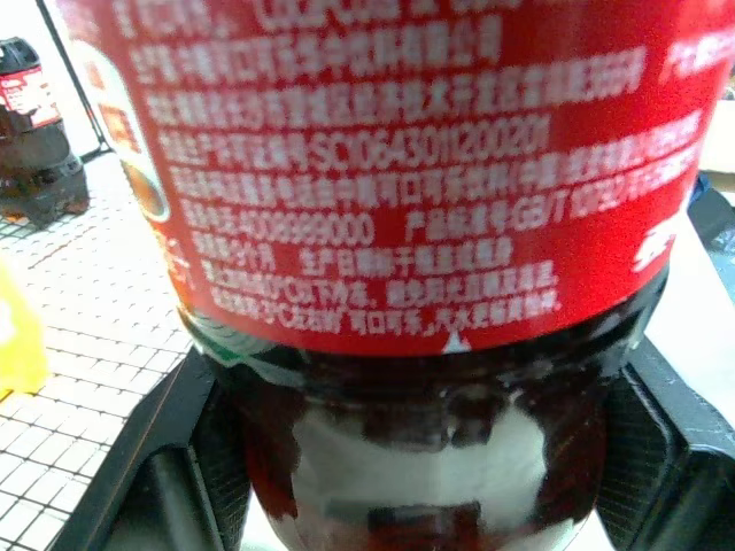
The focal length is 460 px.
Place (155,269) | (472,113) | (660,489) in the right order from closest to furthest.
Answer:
(472,113)
(660,489)
(155,269)

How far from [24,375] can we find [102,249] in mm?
126

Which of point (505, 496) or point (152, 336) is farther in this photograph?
point (152, 336)

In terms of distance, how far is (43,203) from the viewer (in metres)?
0.29

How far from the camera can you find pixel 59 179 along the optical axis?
298mm

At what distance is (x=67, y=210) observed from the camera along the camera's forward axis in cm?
31.2

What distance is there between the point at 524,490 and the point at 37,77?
342 millimetres

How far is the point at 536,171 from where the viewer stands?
1.64 inches

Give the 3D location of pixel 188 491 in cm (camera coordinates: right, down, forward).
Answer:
(-2.4, 2.9, 6.1)

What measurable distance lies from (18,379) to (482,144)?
221 millimetres

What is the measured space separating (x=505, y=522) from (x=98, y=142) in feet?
1.57

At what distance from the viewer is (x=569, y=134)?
0.133 feet

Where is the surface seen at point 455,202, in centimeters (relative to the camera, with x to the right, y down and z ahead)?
(0.8, -0.7, 4.2)

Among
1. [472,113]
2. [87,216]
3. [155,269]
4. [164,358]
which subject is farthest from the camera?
[87,216]

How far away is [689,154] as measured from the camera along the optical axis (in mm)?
48

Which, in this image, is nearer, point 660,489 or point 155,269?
point 660,489

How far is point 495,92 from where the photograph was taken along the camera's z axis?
38 mm

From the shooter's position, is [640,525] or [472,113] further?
[640,525]

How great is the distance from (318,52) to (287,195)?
0.043ft

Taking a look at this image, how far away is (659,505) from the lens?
60 millimetres

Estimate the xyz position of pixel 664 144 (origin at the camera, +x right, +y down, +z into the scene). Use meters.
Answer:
(0.030, -0.013, 0.045)

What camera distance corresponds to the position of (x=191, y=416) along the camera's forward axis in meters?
0.06

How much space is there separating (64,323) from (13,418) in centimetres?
6.1
